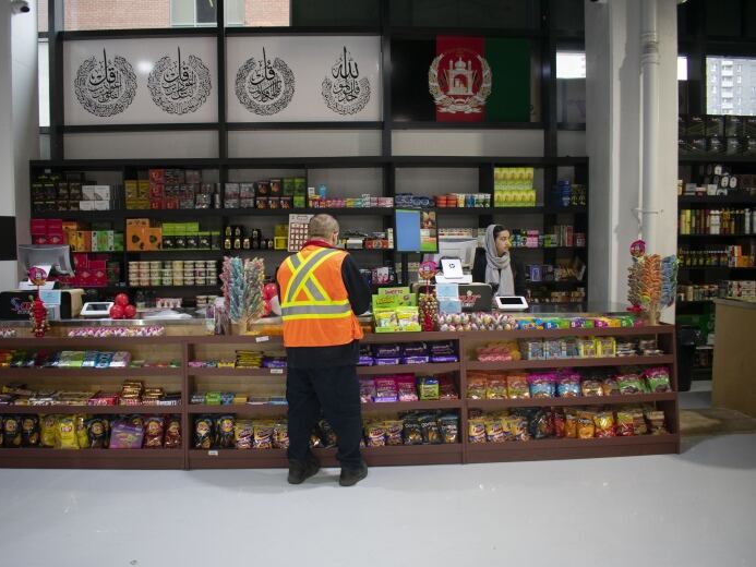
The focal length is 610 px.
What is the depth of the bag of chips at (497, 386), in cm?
416.8
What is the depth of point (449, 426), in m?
4.102
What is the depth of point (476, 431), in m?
4.102
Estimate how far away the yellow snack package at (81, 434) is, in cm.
408.6
